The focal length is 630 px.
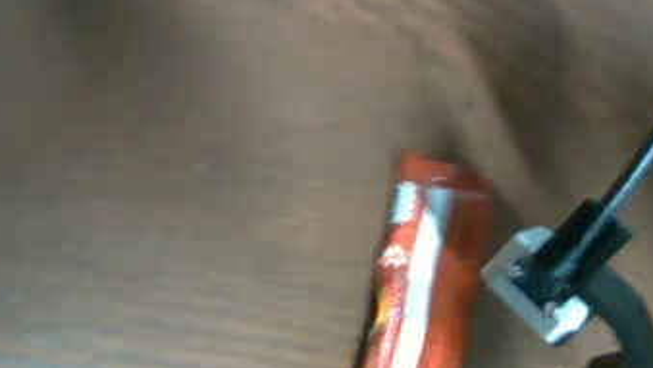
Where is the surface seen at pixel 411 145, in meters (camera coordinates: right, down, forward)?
(0.042, -0.019, 0.317)

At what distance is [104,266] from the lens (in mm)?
238

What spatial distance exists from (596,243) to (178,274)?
0.525 ft

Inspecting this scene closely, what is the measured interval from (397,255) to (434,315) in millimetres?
33

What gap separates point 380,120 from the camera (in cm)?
31.1

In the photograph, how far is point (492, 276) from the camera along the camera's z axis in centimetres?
23.7

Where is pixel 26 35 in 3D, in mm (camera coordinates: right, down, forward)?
(-113, -55, 236)

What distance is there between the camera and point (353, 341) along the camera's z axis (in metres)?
0.286

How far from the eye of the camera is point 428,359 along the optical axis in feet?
0.943

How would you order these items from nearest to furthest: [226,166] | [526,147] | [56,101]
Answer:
[56,101], [226,166], [526,147]

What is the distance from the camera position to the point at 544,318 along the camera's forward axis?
22.5 cm

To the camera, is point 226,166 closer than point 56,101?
No

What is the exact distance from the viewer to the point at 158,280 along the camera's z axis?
24.8 cm

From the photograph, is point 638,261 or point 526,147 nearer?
point 526,147

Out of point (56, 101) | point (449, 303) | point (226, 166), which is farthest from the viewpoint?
point (449, 303)

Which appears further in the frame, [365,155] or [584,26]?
[584,26]

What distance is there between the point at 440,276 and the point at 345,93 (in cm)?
9.9

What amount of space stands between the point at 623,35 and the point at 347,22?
0.208 m

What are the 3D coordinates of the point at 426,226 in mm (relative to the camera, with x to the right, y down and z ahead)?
(49, 21, 306)

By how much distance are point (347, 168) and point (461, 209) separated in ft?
0.209

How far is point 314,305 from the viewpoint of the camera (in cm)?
27.9

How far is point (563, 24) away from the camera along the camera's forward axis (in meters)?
0.385

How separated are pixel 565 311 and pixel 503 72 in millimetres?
172
